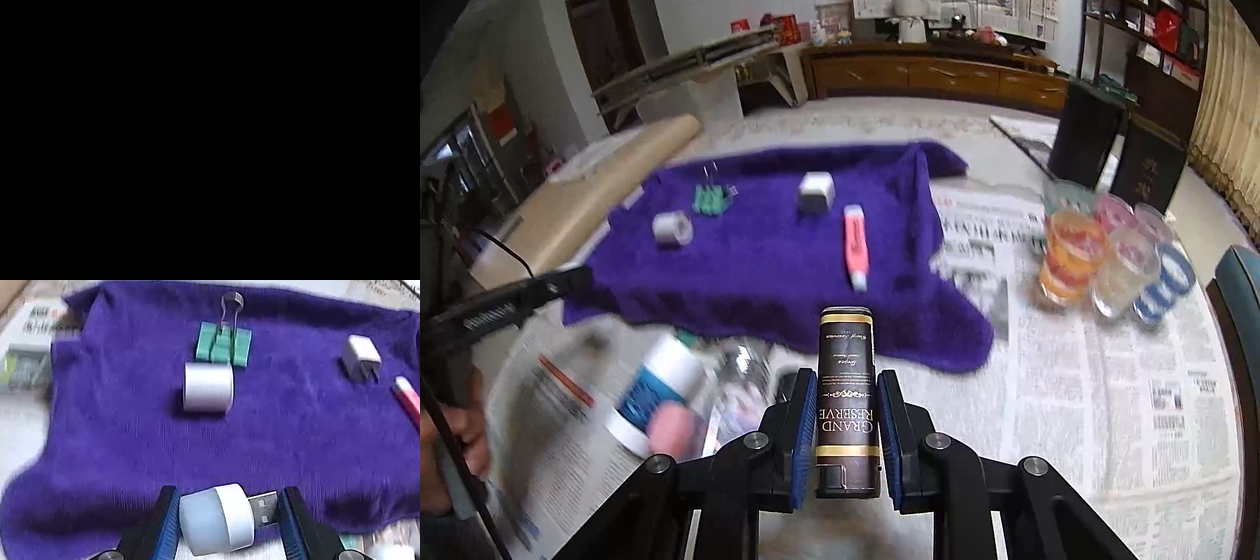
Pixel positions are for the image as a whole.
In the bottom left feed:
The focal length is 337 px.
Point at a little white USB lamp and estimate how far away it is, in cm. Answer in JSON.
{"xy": [222, 518], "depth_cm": 10.2}
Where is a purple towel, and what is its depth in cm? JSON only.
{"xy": [289, 425], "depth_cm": 23.6}
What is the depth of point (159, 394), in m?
0.234
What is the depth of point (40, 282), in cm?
32.1
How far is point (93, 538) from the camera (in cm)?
15.7
